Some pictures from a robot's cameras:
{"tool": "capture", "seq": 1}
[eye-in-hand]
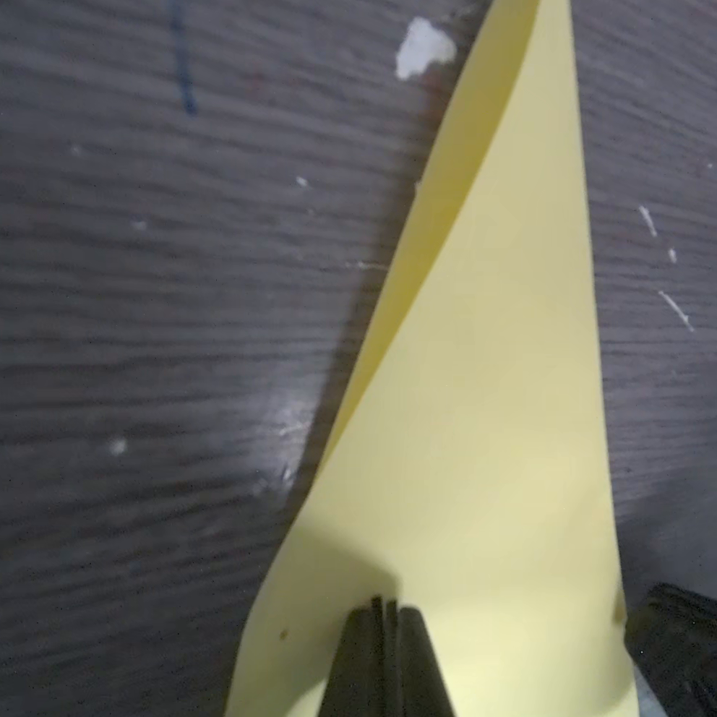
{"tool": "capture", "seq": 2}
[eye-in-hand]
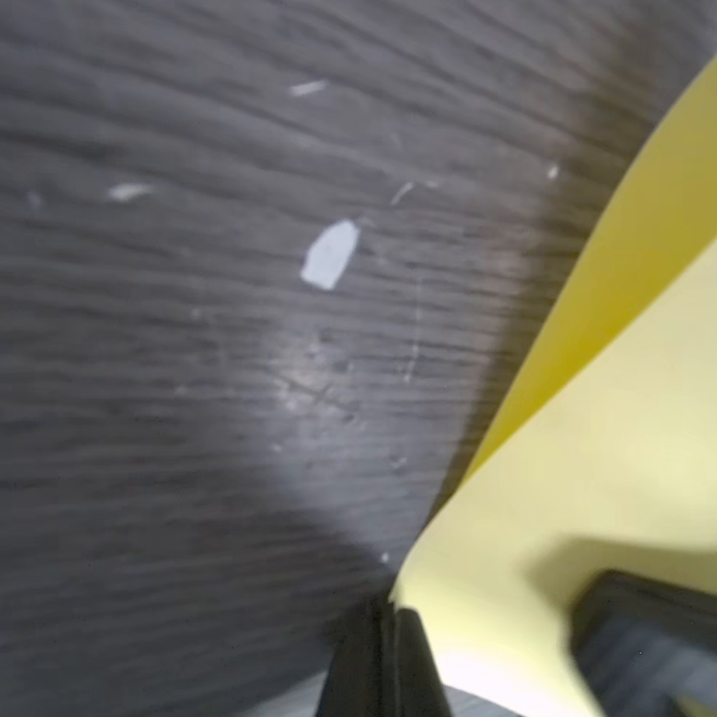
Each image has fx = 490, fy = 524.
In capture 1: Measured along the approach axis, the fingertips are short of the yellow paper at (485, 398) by 0.5 inches.
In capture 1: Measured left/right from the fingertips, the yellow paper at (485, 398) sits 0.8 inches to the right.
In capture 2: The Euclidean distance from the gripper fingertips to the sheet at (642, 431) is 2.5 inches.
